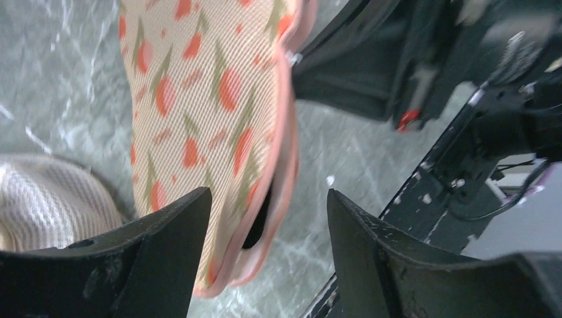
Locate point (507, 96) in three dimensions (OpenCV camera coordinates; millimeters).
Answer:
(306, -86, 379)

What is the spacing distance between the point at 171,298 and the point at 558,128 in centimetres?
35.5

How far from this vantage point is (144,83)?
0.797 feet

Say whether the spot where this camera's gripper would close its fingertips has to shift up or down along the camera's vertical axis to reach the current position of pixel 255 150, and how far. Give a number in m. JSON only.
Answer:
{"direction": "up", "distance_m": 0.023}

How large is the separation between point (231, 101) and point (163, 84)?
0.077m

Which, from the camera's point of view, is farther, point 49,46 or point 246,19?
point 49,46

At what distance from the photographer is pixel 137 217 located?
10.60 inches

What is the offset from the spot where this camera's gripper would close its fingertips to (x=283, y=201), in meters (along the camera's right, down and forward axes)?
(0.008, 0.007, 0.022)

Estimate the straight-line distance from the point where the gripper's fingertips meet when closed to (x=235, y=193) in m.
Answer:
0.021

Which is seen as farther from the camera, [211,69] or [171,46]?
[171,46]

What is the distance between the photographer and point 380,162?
34.1cm

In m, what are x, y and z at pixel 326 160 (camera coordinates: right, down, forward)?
(0.052, 0.000, 0.324)

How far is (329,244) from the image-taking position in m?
0.315

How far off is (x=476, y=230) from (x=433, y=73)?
0.311 meters

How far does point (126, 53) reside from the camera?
26.6cm

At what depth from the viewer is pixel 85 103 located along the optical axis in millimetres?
269

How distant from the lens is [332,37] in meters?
0.164

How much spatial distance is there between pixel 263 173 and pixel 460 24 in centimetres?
10.7

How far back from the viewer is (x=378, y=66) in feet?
0.531

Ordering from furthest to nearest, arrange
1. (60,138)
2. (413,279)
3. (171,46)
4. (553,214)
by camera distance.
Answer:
(553,214) → (60,138) → (171,46) → (413,279)

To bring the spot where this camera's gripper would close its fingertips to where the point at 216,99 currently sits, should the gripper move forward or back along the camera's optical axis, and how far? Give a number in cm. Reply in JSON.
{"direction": "forward", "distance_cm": 4.4}

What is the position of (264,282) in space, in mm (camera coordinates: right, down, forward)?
(-17, 125, 294)

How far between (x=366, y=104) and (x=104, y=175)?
0.793ft

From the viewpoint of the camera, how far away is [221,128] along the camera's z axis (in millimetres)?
189

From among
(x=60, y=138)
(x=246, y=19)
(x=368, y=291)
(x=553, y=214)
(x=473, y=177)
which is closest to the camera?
(x=368, y=291)

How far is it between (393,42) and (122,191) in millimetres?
258
